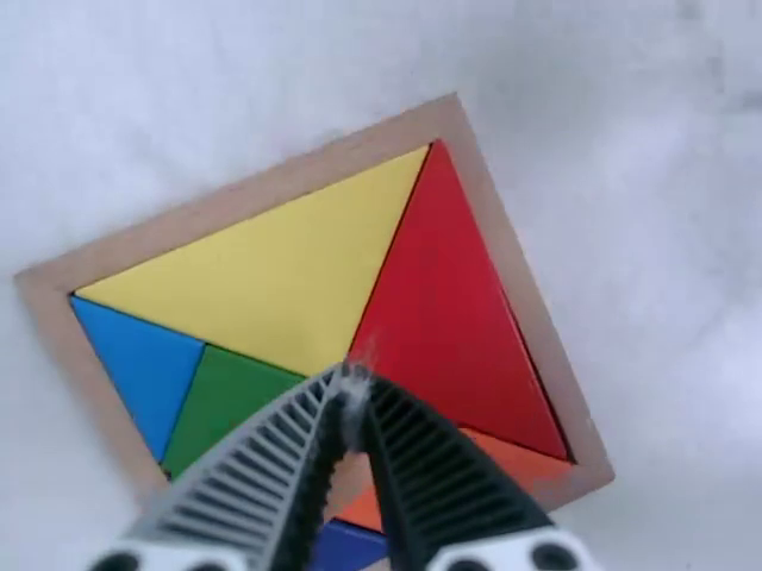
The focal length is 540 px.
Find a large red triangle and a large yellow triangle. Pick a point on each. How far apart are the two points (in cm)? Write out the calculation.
Large red triangle: pixel (447, 303), depth ≈ 14.7 cm
Large yellow triangle: pixel (274, 274), depth ≈ 14.1 cm
Gap in the image plane ≈ 4.7 cm
Depth gap = 14.7 - 14.1 = 0.6 cm
Total distance = sqrt(gap in the image plane^2 + depth gap^2) = sqrt(4.7^2 + 0.6^2) = 4.7 cm
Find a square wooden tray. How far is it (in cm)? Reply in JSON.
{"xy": [482, 164], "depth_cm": 14.8}
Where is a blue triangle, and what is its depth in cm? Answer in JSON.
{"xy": [143, 363], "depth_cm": 13.8}
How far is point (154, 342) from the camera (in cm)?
13.8
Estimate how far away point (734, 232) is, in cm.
16.3
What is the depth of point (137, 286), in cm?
13.7
